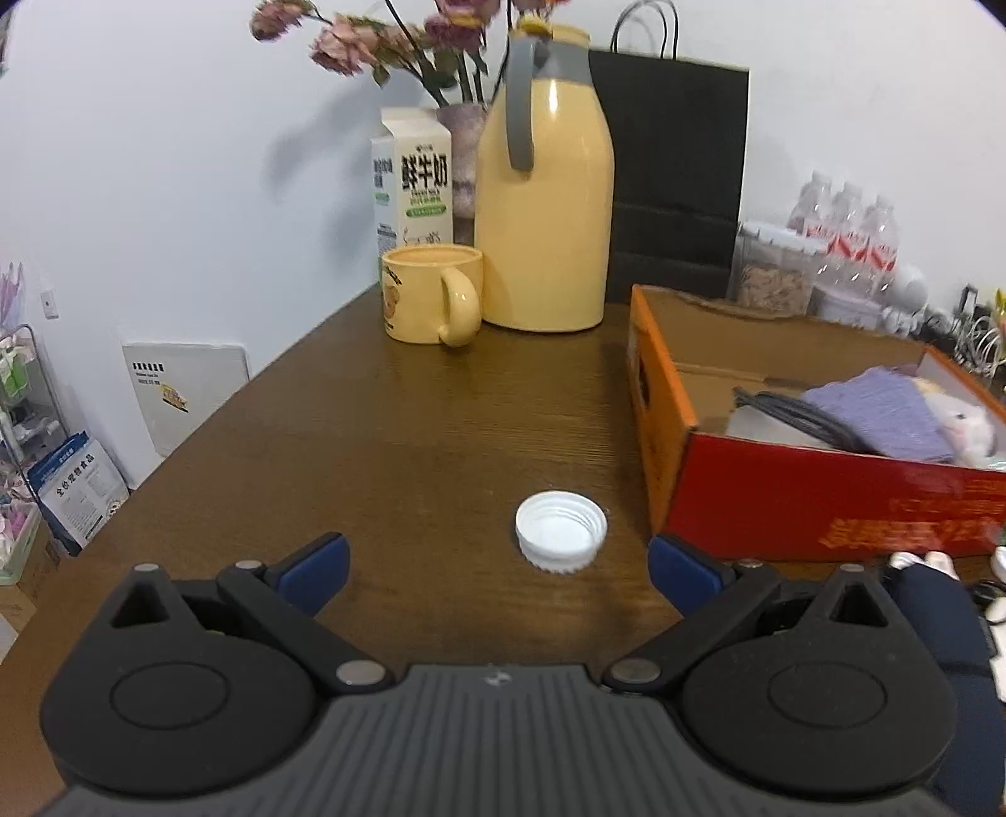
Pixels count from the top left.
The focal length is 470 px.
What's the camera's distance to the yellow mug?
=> 39.5 centimetres
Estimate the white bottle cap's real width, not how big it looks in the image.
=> 4.1 centimetres
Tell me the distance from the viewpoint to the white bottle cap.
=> 20.7 centimetres
